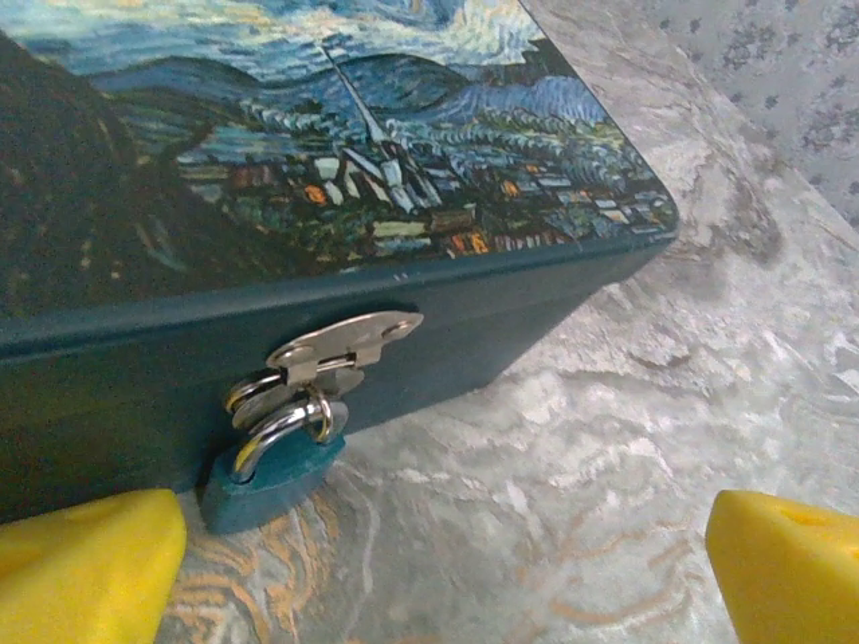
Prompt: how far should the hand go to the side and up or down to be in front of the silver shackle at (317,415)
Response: 21 mm left, then 20 mm up

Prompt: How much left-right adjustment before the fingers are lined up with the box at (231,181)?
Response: 27 mm left

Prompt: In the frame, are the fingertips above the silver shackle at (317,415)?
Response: no

